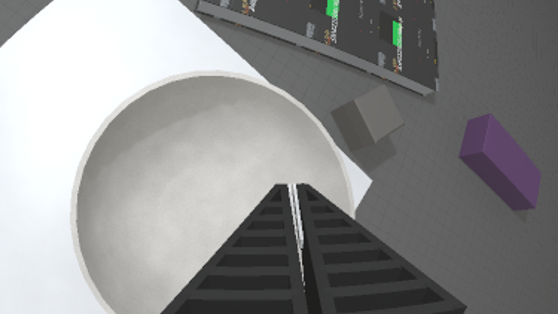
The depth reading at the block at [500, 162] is 12 inches.
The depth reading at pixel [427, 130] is 12 inches.
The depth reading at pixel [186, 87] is 7 inches.
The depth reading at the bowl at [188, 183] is 9 inches.
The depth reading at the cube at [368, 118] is 10 inches.
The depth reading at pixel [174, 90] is 7 inches.
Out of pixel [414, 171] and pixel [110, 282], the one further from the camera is pixel [414, 171].
